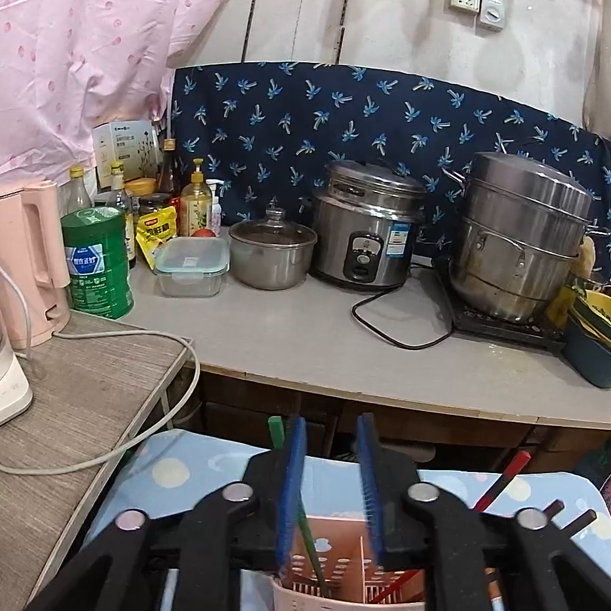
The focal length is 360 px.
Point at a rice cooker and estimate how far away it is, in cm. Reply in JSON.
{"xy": [369, 211], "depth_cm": 67.9}
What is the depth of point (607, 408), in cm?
54.7
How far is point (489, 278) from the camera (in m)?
0.65
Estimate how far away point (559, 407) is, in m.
0.53
